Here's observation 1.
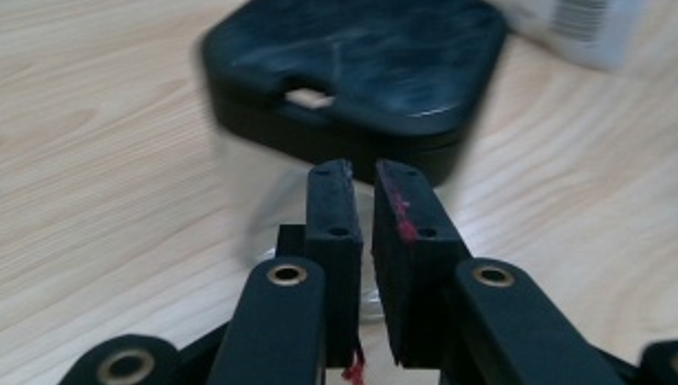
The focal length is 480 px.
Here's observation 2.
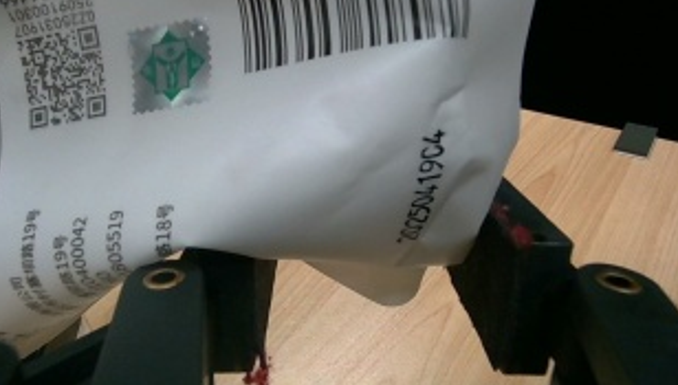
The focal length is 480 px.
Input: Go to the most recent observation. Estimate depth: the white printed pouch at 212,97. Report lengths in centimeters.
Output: 6.2 cm.
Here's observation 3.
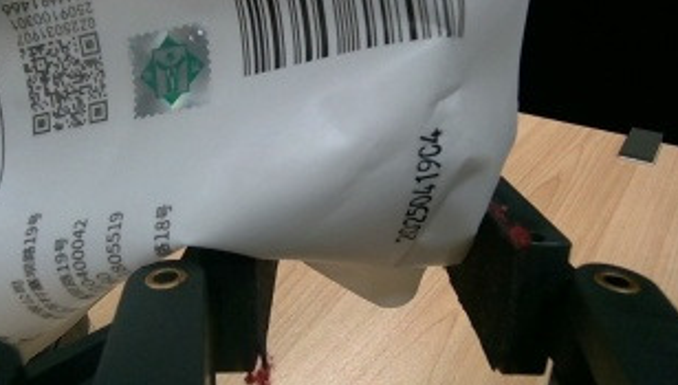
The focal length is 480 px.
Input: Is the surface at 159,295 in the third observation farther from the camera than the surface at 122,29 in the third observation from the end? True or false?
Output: False.
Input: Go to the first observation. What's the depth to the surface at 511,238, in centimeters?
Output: 19.3 cm.
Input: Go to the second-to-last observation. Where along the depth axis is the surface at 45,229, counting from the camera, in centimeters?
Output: 6.5 cm.
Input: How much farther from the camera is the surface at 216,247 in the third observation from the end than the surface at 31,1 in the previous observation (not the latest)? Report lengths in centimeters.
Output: 12.3 cm.
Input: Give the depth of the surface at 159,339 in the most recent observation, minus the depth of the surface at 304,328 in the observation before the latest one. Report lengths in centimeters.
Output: -16.7 cm.
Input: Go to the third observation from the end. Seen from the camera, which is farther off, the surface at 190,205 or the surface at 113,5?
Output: The surface at 113,5.
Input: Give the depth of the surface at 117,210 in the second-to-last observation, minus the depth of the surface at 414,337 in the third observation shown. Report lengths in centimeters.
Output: -15.4 cm.
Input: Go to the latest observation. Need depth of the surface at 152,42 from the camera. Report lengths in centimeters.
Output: 6.3 cm.
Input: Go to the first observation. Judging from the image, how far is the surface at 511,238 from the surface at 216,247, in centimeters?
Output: 11.6 cm.
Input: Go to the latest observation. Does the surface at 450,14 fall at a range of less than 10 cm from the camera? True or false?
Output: True.
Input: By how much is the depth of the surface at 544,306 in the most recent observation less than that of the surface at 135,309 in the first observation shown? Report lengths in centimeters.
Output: 8.9 cm.
